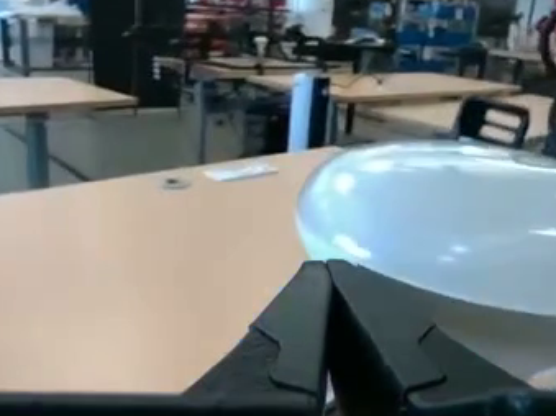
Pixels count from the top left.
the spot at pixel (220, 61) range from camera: 3.45 m.
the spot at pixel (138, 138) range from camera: 3.66 m.
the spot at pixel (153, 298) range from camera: 0.72 m.
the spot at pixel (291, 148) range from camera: 2.35 m.
